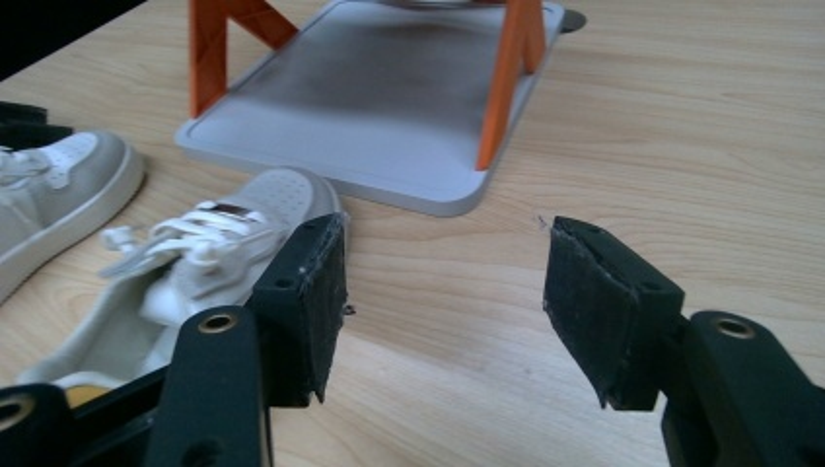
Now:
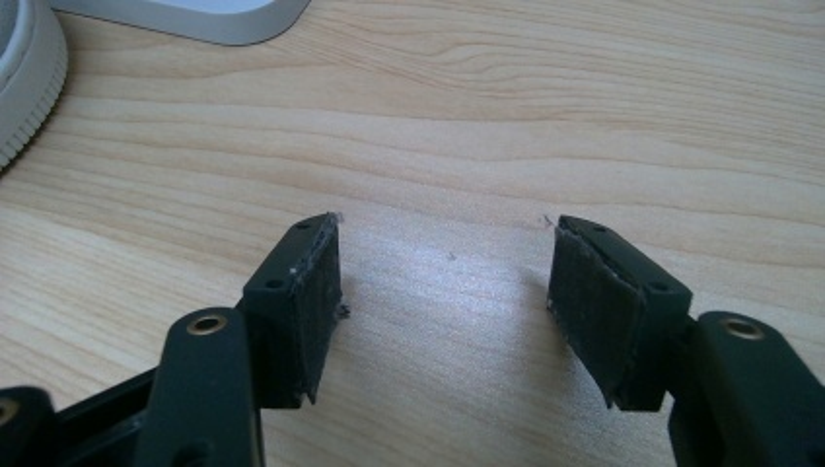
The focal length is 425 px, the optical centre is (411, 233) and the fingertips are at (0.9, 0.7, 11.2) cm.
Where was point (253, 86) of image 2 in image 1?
[461, 247]
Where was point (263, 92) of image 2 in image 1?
[468, 251]
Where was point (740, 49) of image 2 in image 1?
out of view
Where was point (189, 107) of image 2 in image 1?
[423, 262]
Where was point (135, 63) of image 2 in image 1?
[383, 229]
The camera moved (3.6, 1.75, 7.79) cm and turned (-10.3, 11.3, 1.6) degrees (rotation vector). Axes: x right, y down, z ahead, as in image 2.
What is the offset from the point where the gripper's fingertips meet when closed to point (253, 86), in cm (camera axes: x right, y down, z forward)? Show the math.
Same point in image 1: (461, 247)
Lens distortion: small
Without the rotation = (461, 247) rotated by (10.3, -11.3, -1.6) degrees = (376, 170)
Parallax in x = 376 - 253 = 123 px
Pixels from centre = 376 - 411 = -35 px
Depth = (focal length * move right - pixels from centre * move ahead) / parallax = (425 * 3.6 - (-35) * 7.79) / 123 = (1530 - (-272.65)) / 123 = 1802.65 / 123 = 14.7 cm
Right of the camera = (x - centre x) * depth / focal length = (253 - 411) * 14.7 / 425 = -5.5 cm
Down from the camera = (y - centre y) * depth / focal length = (86 - 233) * 14.7 / 425 = -5.1 cm
From the fingertips = (right, down, depth) - fingertips = (-5.5, -5.1, 14.7) - (0.9, 0.7, 11.2) = (-6.4, -5.8, 3.5) cm
Would the fingertips close on that exact spot? no
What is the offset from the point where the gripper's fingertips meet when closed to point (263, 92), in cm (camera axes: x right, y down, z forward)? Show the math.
Same point in image 1: (468, 251)
Lens distortion: small
Without the rotation = (468, 251) rotated by (10.3, -11.3, -1.6) degrees = (383, 174)
Parallax in x = 383 - 263 = 120 px
Pixels from centre = 383 - 411 = -28 px
Depth = (focal length * move right - pixels from centre * move ahead) / parallax = (425 * 3.6 - (-28) * 7.79) / 120 = (1530 - (-218.12)) / 120 = 1748.12 / 120 = 14.6 cm
Right of the camera = (x - centre x) * depth / focal length = (263 - 411) * 14.6 / 425 = -5.1 cm
Down from the camera = (y - centre y) * depth / focal length = (92 - 233) * 14.6 / 425 = -4.8 cm
From the fingertips = (right, down, depth) - fingertips = (-5.1, -4.8, 14.6) - (0.9, 0.7, 11.2) = (-6.0, -5.5, 3.4) cm
Would the fingertips close on that exact spot? no
